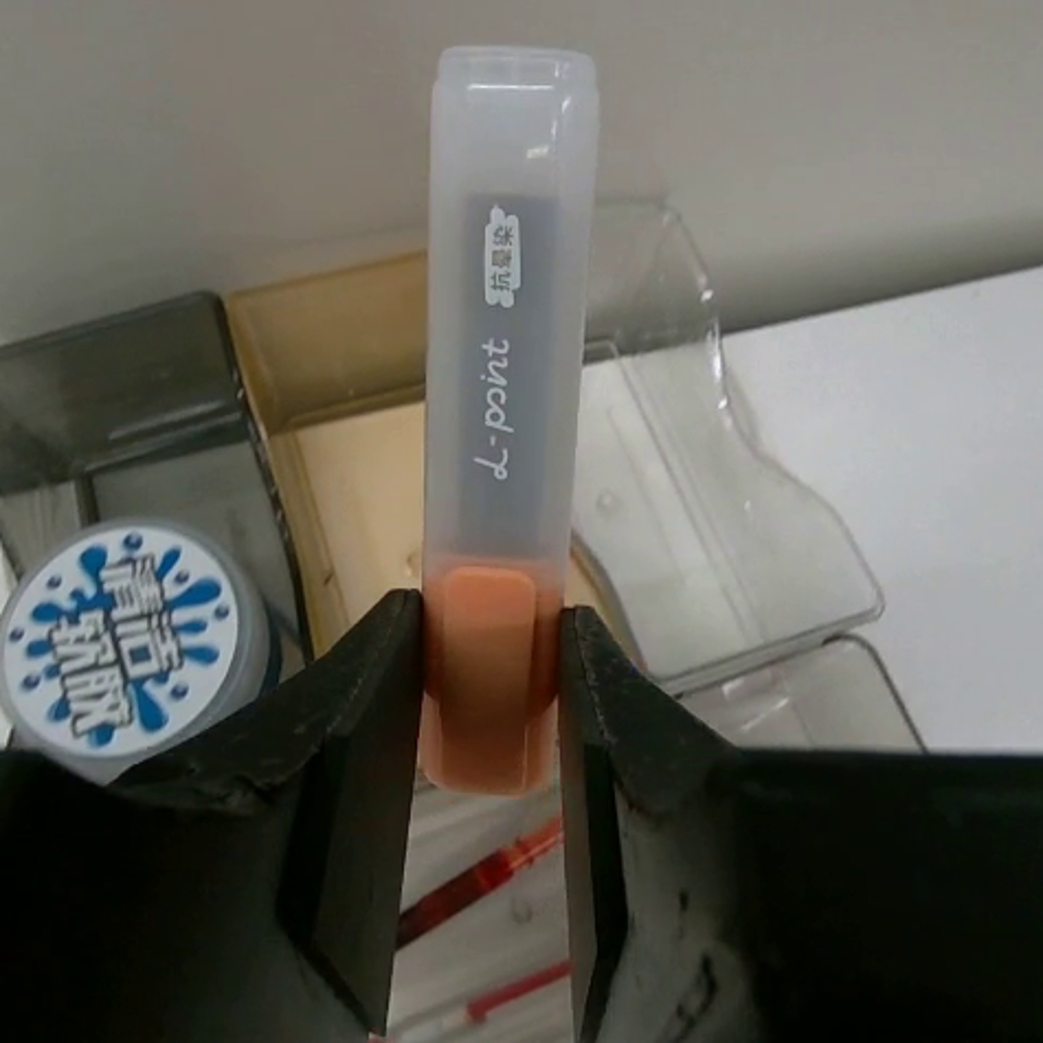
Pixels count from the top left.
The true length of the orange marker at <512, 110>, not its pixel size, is 111mm.
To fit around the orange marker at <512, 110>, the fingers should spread 22mm.
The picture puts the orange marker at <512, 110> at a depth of 112mm.
